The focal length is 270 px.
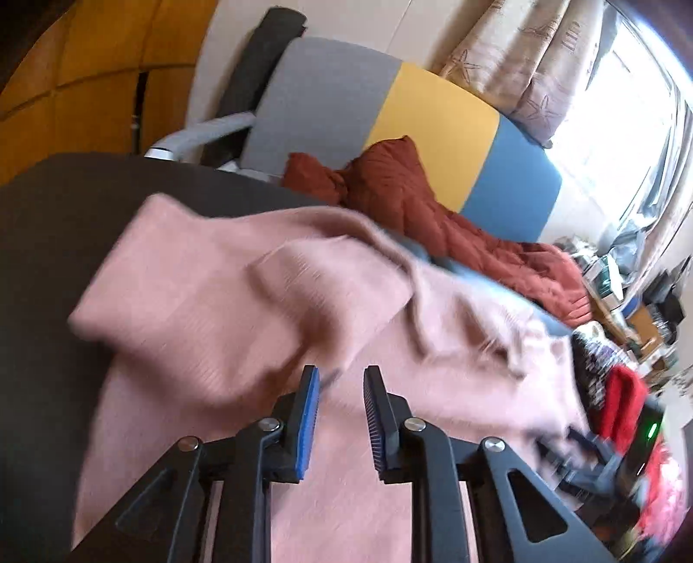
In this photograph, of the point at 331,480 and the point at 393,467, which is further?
the point at 331,480

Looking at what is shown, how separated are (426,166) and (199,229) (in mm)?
747

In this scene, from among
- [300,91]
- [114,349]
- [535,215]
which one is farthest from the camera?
[535,215]

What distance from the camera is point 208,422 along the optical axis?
4.90 inches

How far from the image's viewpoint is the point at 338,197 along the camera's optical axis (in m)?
0.593

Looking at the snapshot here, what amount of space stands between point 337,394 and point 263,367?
0.049 m

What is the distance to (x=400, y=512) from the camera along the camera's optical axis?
120 mm

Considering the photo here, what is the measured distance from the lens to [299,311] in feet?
0.566

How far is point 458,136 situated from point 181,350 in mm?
895

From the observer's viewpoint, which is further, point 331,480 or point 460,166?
point 460,166

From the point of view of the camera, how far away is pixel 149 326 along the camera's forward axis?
0.134 m

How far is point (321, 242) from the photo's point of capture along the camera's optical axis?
0.693ft

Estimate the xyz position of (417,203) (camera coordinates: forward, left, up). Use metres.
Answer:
(0.531, -0.164, 0.210)

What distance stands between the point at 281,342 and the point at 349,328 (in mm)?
43

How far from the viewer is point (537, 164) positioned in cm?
67.7

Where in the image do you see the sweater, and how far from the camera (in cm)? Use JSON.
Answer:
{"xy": [243, 312], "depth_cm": 16.9}

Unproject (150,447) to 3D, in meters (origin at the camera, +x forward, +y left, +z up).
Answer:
(0.099, 0.102, -0.078)

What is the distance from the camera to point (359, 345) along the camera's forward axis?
0.536ft
